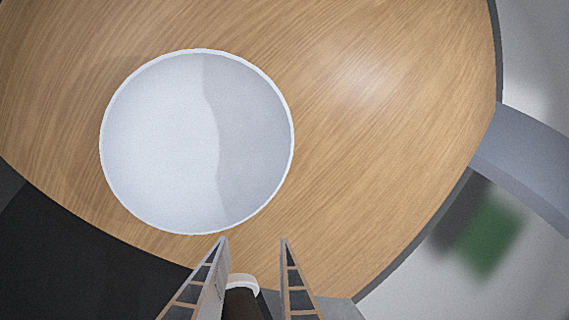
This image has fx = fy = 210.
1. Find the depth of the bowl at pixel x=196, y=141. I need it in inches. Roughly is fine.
The bowl at pixel x=196, y=141 sits about 7 in away.
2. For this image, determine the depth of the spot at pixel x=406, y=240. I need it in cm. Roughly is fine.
57 cm or so.
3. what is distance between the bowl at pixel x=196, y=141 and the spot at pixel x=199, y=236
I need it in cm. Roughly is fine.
Looks like 13 cm.
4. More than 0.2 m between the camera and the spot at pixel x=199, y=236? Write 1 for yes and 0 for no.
1
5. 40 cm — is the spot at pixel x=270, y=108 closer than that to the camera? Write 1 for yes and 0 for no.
1
